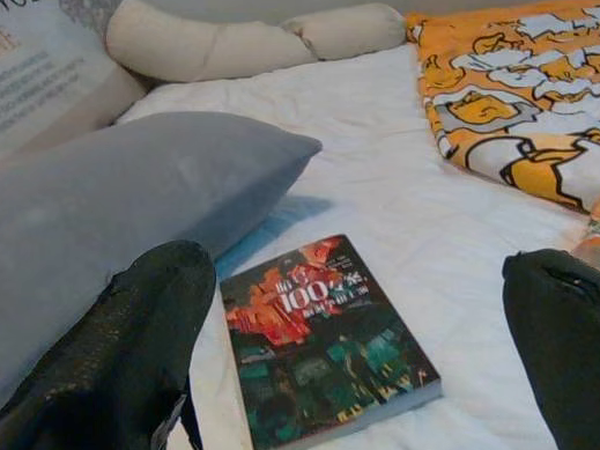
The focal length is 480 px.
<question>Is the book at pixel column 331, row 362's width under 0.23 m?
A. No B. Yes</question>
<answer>B</answer>
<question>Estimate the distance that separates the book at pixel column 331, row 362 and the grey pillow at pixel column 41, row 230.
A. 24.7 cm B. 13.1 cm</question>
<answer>A</answer>
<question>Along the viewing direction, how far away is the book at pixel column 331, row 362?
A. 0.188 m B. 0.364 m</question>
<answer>B</answer>
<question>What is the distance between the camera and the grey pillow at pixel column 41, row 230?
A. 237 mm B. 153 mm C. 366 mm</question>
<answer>C</answer>
